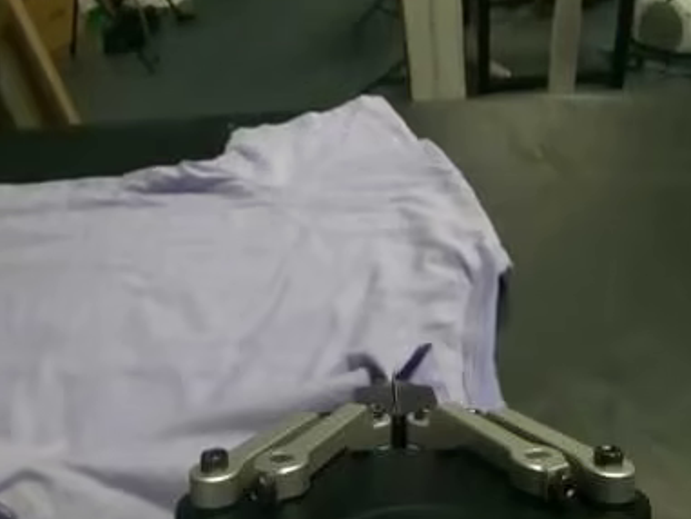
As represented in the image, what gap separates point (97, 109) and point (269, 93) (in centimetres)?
84.6

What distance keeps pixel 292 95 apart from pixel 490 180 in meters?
2.353

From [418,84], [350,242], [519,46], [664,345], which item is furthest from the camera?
[519,46]

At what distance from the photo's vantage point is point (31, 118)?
1.279 meters

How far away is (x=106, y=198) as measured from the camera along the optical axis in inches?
19.19

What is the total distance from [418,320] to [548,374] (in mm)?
70

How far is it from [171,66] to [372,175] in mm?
3048

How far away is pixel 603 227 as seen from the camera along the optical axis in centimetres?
37.5

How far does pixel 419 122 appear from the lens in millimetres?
521

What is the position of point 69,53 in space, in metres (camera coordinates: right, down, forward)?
(-1.659, -1.240, 3.599)

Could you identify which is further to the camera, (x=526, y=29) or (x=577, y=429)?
(x=526, y=29)

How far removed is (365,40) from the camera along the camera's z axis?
122.24 inches

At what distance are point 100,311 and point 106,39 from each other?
12.128 feet

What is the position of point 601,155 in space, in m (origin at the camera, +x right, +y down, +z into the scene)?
(0.192, -0.078, 0.441)

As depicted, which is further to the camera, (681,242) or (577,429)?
(681,242)

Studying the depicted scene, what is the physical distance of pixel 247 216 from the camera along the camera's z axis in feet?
1.443

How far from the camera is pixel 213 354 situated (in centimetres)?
33.1

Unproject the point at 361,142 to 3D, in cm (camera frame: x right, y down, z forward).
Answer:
(1.4, -9.9, 50.3)

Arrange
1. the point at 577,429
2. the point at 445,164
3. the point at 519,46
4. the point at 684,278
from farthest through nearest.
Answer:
1. the point at 519,46
2. the point at 445,164
3. the point at 684,278
4. the point at 577,429

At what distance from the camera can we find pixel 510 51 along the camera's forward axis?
270.3 cm

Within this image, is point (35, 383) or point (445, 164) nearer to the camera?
point (35, 383)

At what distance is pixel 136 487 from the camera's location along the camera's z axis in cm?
27.2

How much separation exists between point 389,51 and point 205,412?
9.461ft
